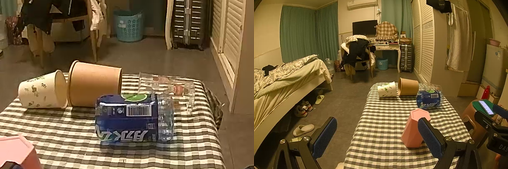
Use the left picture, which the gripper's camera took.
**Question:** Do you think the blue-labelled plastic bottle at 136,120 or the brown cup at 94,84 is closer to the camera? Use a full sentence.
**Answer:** In the depth comparison of the blue-labelled plastic bottle at 136,120 and the brown cup at 94,84, the closer one is the blue-labelled plastic bottle.

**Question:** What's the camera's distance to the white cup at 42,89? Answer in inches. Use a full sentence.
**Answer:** The white cup at 42,89 appears at a camera distance of 17.4 inches.

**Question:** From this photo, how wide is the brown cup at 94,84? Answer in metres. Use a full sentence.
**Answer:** The true width of the brown cup at 94,84 is 0.092 metres.

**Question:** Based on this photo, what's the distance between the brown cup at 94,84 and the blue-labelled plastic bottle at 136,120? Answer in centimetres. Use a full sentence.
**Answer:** Between the brown cup at 94,84 and the blue-labelled plastic bottle at 136,120, the distance is 12.4 centimetres.

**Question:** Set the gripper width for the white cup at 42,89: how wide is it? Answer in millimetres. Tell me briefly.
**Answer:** In reality, the white cup at 42,89 is 61 millimetres wide.

